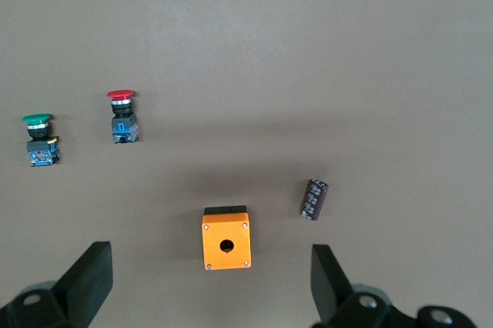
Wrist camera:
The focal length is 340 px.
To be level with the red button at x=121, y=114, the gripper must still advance 36 cm.
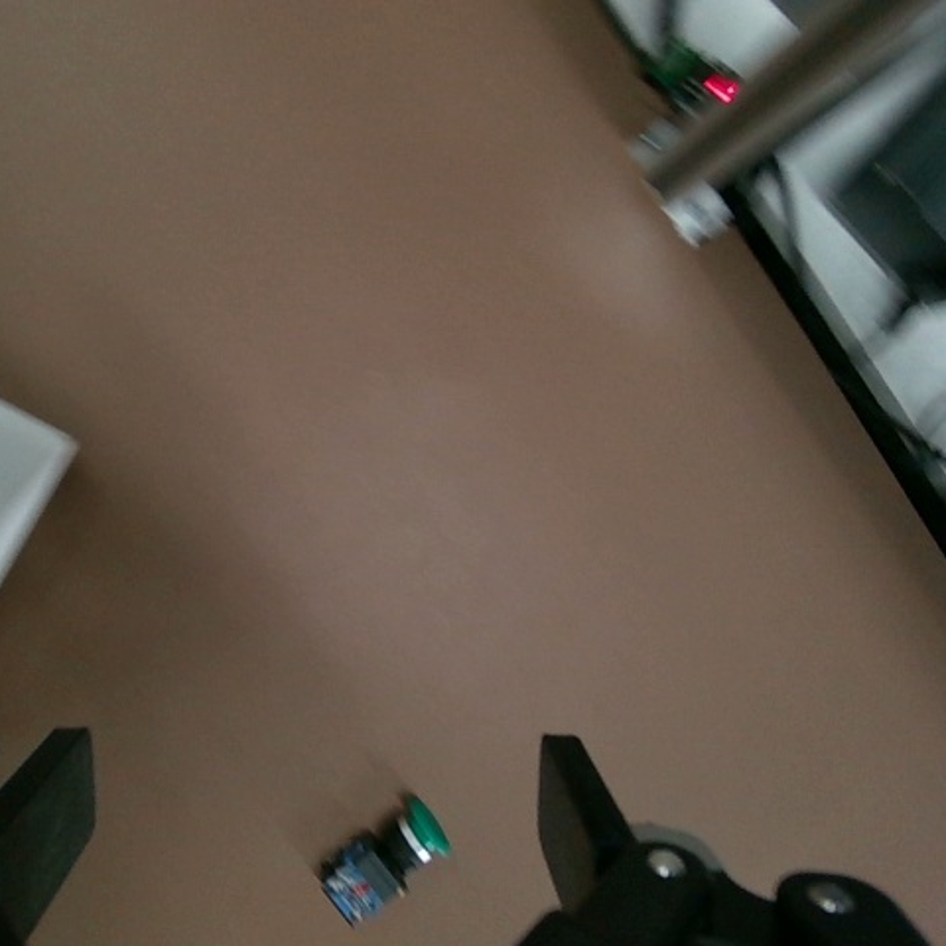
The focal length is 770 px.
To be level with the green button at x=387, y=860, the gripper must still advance 29 cm.
